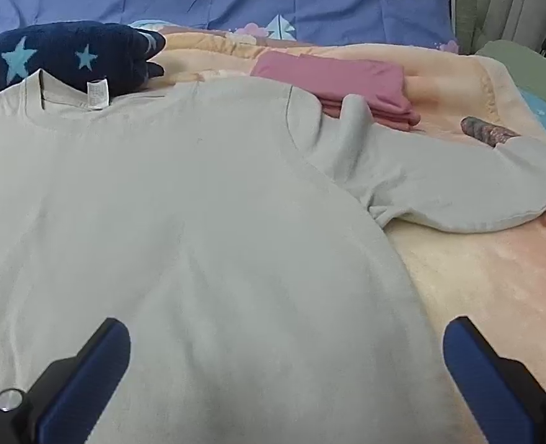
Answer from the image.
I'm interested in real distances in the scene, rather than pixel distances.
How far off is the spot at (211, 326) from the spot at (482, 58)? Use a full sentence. The actual distance between the spot at (482, 58) and the spot at (211, 326) is close to 0.747 metres.
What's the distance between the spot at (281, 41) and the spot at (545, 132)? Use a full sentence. The distance from the spot at (281, 41) to the spot at (545, 132) is 0.569 metres.
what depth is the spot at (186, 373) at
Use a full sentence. From where the picture was taken, the spot at (186, 373) is about 0.160 metres away.
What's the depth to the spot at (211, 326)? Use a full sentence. The range from the camera to the spot at (211, 326) is 0.180 metres.
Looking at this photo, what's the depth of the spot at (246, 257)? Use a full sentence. Relative to the camera, the spot at (246, 257) sits at a depth of 0.216 metres.
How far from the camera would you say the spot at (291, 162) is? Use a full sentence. The camera is separated from the spot at (291, 162) by 0.282 metres.
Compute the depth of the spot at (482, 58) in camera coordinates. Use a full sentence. The range from the camera to the spot at (482, 58) is 0.636 metres.
